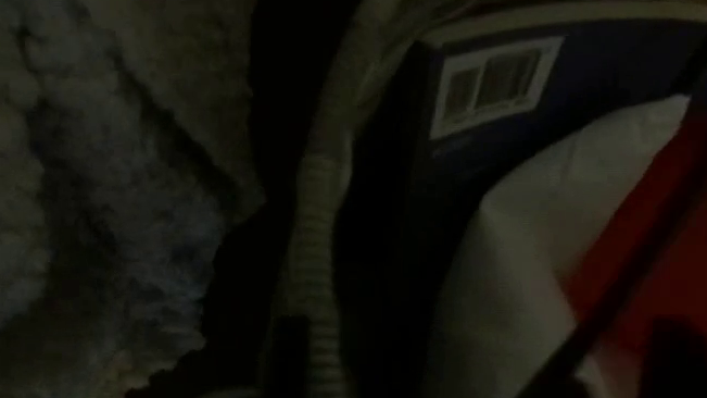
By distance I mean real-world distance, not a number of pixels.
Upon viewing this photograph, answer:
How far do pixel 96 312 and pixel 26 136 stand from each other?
0.14 meters

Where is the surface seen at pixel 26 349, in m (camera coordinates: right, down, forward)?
(-0.110, 0.050, 0.261)

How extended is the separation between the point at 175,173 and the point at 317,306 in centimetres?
17.2

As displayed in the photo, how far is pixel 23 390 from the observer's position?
253mm

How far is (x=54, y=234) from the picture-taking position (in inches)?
10.88

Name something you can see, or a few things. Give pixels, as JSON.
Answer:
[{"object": "light cloth", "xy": [518, 302]}, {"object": "thin black handle", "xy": [631, 277]}, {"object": "label", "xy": [497, 87]}]

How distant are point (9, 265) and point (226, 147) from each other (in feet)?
0.47

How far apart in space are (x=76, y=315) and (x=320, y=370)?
20.0 cm

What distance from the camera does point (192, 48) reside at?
1.018 ft

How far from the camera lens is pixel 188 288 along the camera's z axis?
0.43m

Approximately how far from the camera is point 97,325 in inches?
13.62

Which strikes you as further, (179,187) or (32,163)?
(179,187)

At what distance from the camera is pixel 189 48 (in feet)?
1.01

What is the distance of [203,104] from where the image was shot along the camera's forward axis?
0.32m

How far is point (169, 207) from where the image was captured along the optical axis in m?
0.33

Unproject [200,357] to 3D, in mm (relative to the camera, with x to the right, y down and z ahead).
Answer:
(-92, 95, 467)
